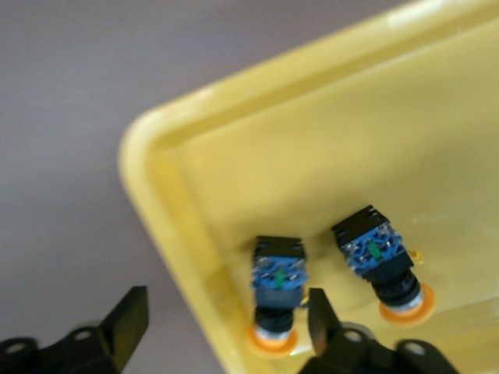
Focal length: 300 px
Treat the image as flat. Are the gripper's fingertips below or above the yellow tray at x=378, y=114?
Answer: Below.
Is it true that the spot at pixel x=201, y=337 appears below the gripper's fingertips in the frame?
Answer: Yes.
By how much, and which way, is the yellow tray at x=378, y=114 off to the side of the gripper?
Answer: Right 90 millimeters.
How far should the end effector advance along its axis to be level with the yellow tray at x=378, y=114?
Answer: 34 millimeters.
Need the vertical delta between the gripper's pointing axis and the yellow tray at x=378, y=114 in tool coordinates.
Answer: Up 102 millimeters.
